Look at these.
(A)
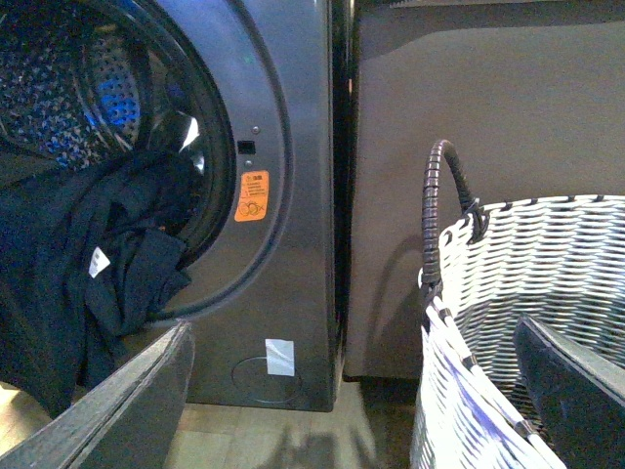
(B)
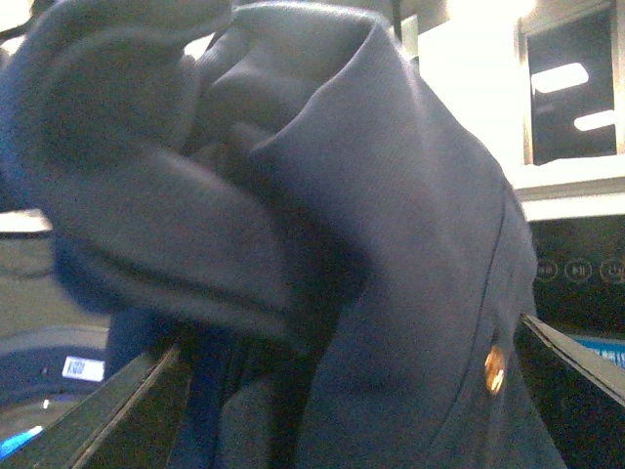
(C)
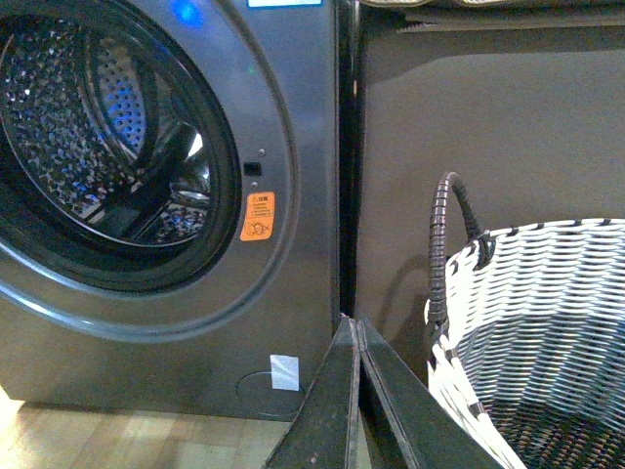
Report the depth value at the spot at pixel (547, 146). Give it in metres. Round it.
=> 0.39m
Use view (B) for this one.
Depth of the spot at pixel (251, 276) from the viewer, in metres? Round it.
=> 0.08m
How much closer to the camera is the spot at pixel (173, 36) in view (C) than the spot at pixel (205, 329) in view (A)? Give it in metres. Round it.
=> 0.21m
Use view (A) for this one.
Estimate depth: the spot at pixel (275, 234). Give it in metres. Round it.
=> 0.48m
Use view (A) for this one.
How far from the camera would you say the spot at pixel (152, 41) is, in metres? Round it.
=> 0.39m
